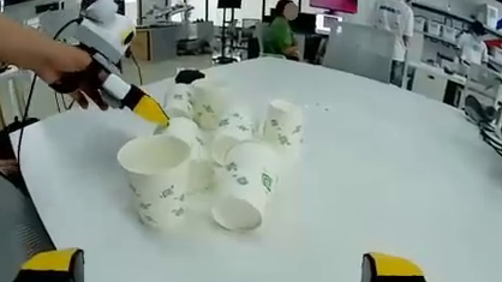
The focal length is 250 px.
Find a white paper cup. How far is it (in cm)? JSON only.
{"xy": [247, 178], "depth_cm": 24.9}
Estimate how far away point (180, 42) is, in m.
5.148
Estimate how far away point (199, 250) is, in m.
0.233
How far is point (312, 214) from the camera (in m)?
0.278
